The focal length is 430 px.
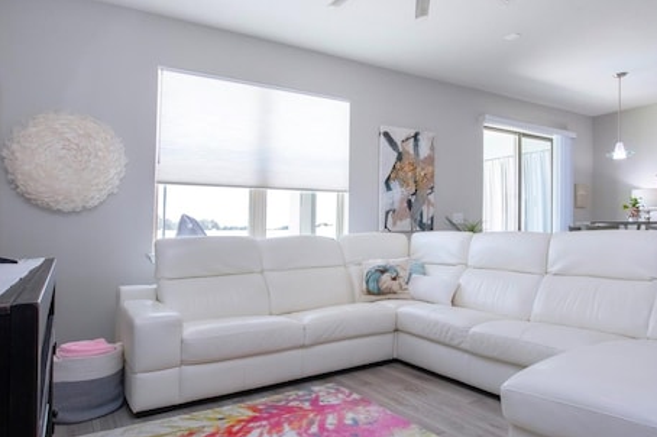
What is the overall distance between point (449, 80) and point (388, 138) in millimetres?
1220

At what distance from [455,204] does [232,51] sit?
10.6ft

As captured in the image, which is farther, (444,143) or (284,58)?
(444,143)

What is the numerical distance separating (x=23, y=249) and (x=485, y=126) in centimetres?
536

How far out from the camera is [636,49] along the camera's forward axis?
4.25 m

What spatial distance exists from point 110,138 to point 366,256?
2.40m

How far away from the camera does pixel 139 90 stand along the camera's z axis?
10.7 ft

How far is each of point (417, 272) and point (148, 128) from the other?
8.55 feet

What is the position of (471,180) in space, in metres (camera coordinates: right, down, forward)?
(1.78, -0.49, 5.58)

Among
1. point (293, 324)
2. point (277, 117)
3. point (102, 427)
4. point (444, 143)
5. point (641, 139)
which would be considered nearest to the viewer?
point (102, 427)

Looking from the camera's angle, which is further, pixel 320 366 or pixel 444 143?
pixel 444 143

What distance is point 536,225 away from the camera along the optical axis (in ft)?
21.5

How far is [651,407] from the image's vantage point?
63.7 inches

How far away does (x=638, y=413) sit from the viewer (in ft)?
5.30

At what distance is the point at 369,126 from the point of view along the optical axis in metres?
4.67

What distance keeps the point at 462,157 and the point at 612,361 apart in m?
3.73

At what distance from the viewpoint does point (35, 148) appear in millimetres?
2819

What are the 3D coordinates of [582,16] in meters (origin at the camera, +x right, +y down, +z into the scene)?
(2.01, -1.61, 3.51)

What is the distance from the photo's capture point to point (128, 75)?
3224 mm

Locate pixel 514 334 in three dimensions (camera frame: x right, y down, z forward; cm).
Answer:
(110, 69, 274)

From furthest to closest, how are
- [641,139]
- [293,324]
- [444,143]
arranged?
[641,139] → [444,143] → [293,324]

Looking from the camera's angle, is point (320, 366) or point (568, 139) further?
point (568, 139)

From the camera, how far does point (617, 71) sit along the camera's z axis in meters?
4.89
